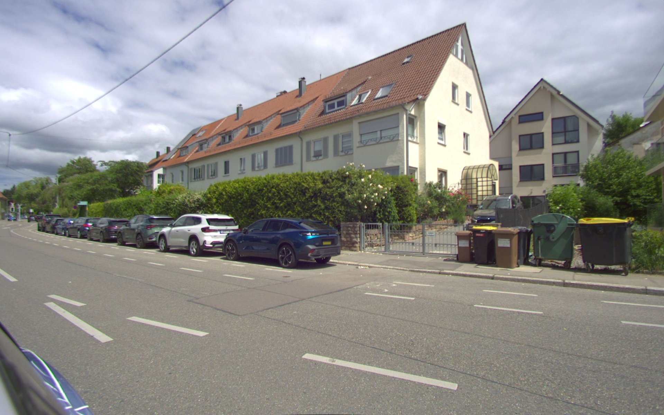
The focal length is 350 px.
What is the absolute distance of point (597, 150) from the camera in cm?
2890

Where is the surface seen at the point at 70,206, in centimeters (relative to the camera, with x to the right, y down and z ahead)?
(-3358, 3, 4522)

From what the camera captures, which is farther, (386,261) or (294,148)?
(294,148)

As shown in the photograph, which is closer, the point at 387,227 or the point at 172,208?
the point at 387,227

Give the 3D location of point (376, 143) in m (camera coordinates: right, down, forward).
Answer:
(2.92, -3.57, 20.17)

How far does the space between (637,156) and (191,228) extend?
92.7 ft

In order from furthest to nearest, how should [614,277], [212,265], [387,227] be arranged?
[387,227], [212,265], [614,277]

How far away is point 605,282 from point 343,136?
60.7 feet

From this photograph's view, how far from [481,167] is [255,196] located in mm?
14960

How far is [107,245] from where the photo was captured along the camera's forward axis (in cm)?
1951

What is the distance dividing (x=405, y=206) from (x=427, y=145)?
537 centimetres

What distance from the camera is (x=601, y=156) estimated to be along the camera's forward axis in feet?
81.7

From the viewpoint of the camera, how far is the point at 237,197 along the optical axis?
1789 centimetres

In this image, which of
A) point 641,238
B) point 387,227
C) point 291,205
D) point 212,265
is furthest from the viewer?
point 291,205

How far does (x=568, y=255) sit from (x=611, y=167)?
19.2m

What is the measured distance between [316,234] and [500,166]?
28.4 meters

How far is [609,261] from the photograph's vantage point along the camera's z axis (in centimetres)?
823

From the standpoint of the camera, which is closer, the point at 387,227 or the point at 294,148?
the point at 387,227

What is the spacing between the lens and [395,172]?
19.6m

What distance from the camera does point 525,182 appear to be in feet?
101

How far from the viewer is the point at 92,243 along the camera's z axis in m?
20.5

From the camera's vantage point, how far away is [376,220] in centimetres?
1458

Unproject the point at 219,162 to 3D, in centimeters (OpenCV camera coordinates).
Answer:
(-1105, -438, 3540)
